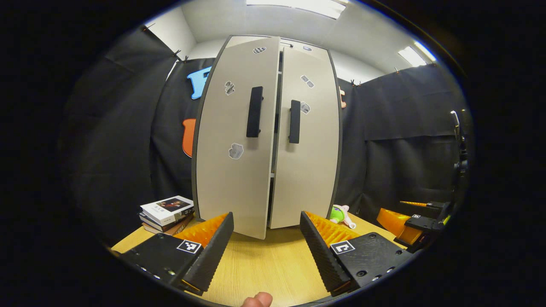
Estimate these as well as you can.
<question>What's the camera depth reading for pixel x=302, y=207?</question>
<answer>38.4 centimeters.</answer>
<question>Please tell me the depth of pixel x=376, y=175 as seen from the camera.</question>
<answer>It's about 89.5 centimeters away.</answer>
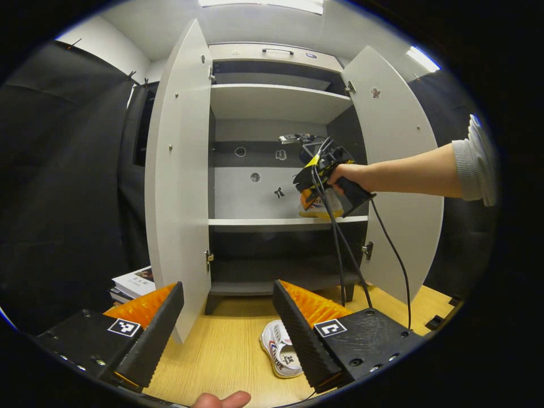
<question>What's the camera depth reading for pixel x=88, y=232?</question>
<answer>47.0 centimeters.</answer>
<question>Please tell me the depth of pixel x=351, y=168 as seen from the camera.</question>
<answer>It's about 30.6 centimeters away.</answer>
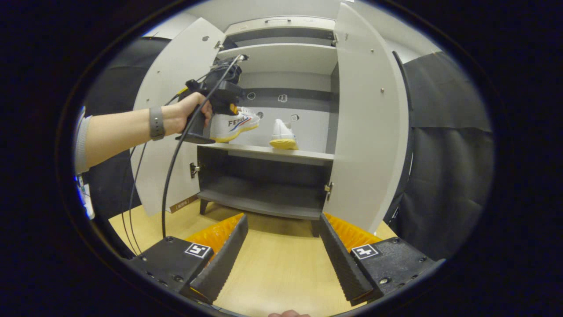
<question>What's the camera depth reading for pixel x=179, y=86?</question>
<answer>27.9 centimeters.</answer>
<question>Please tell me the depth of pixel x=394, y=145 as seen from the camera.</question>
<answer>It's about 12.1 centimeters away.</answer>
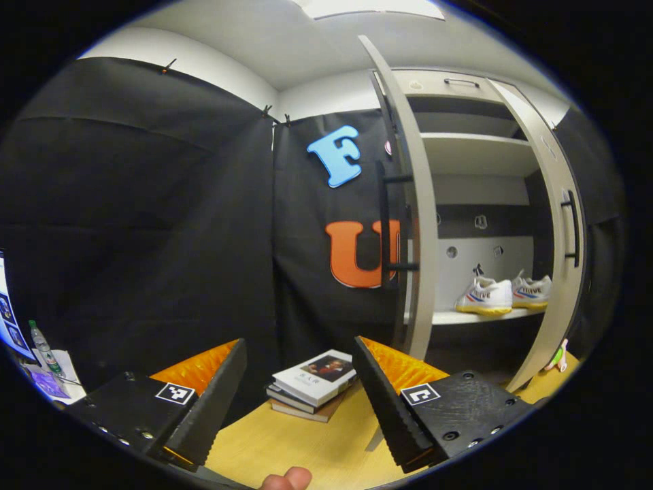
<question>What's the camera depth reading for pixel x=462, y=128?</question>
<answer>51.0 centimeters.</answer>
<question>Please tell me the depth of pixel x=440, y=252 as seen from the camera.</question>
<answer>It's about 61.2 centimeters away.</answer>
